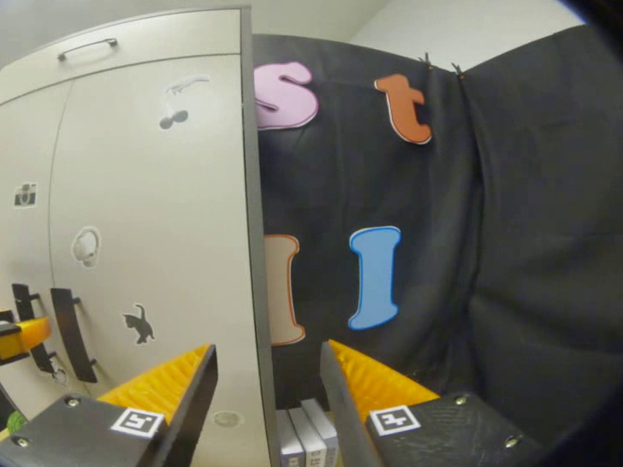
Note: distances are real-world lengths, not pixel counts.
Work out how far pixel (248,240) is from pixel (341,157).
=> 0.415 metres
How much more distant than the cabinet at (148,200) is pixel (462,338)?
=> 0.519 metres
Report the point-to-point distance between the cabinet at (148,200) and pixel (370,370).
=> 0.274 metres
Where along the depth axis is pixel (341,157), counting from the camera?
=> 0.620 metres
How far does the camera sit from pixel (353,303)?
=> 0.641 metres
Range to pixel (248,240)?
=> 0.290 metres
does pixel (370,370) sit closer to the lens than pixel (319,210) does
(yes/no)
=> yes
